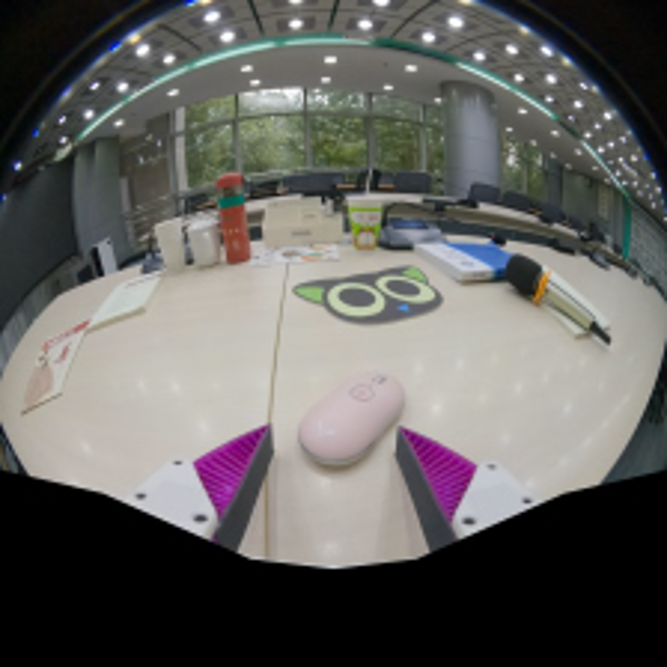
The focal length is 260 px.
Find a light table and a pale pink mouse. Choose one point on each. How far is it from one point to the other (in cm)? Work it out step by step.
Light table: pixel (180, 358), depth ≈ 29.5 cm
Pale pink mouse: pixel (352, 418), depth ≈ 19.1 cm
Gap in the image plane ≈ 21.6 cm
Depth gap = 29.5 - 19.1 = 10.4 cm
Distance = √(gap in the image plane² + depth gap²) = √(21.6² + 10.4²) = 24.0 cm
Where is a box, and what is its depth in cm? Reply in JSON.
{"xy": [302, 224], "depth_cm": 65.5}
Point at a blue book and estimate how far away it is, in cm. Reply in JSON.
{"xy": [466, 260], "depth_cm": 49.1}
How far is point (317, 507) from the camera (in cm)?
15.4
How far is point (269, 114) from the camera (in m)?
3.557
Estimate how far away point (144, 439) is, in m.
0.189
